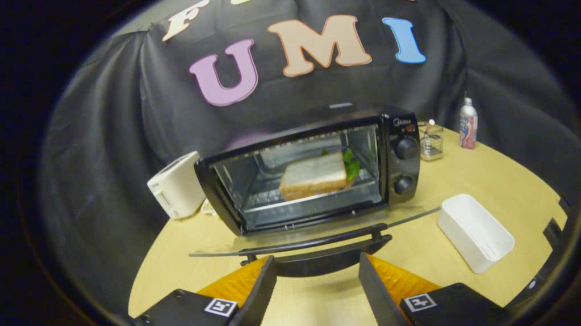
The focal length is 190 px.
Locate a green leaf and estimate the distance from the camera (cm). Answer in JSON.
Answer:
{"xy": [351, 165], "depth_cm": 31.2}

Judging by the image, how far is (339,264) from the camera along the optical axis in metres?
0.135

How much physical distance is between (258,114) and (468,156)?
0.770m

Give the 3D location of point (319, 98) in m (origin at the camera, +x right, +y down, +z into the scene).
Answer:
(0.102, -0.287, 0.669)

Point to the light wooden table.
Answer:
(479, 171)

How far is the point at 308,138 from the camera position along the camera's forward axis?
252 millimetres

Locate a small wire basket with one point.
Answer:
(430, 142)

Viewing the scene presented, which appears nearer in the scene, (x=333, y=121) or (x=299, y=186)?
(x=333, y=121)

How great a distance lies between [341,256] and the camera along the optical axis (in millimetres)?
134

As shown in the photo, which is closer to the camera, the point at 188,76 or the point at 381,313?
the point at 381,313

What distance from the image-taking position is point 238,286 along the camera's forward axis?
8.5 centimetres

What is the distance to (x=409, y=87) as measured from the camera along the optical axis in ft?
1.988

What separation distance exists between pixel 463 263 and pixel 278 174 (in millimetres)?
454

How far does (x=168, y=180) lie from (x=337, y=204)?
463 mm

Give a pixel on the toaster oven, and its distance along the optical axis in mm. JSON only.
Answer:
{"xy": [314, 171], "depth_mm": 316}

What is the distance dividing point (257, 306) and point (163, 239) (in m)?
0.562

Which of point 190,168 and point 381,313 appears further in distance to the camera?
point 190,168

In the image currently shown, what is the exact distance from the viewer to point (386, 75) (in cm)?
59.7

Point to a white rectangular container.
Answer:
(476,233)

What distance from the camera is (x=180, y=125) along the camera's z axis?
734mm

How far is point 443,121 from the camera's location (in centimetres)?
64.9

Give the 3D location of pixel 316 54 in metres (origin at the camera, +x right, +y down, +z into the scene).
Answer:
(0.075, -0.475, 0.584)

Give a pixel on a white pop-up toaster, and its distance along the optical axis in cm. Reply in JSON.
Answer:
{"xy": [177, 186], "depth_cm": 47.3}
